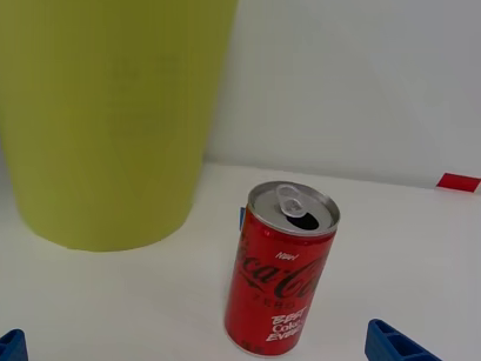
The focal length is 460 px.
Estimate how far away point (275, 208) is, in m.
0.256
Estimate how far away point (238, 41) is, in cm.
44.6
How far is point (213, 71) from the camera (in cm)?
32.8
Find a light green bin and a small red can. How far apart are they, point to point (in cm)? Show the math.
Light green bin: at (106, 62), depth ≈ 27.3 cm
Small red can: at (279, 272), depth ≈ 25.5 cm
Offset across the image ≈ 15.7 cm
Depth offset = 27.3 − 25.5 = 1.8 cm
Total distance = √(offset across the image² + depth offset²) = √(15.7² + 1.8²) = 15.8 cm
